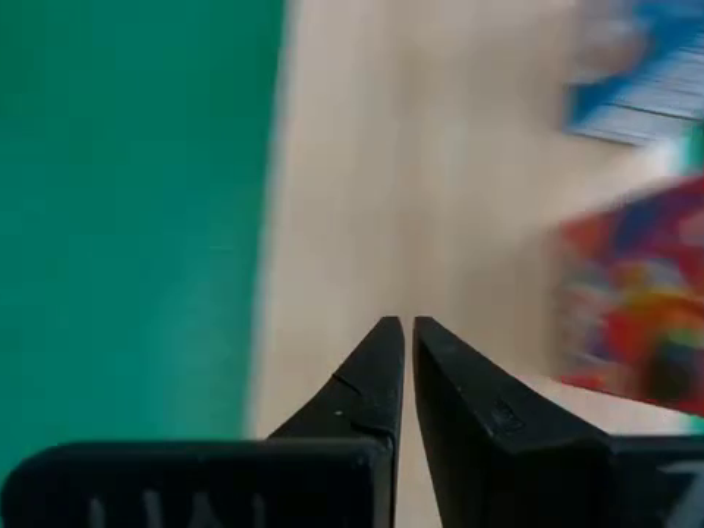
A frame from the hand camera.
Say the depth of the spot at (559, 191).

About 22.4 centimeters.

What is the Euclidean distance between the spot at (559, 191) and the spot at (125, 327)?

About 22.5 centimeters.

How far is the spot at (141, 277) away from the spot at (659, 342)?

About 23.1 centimeters.

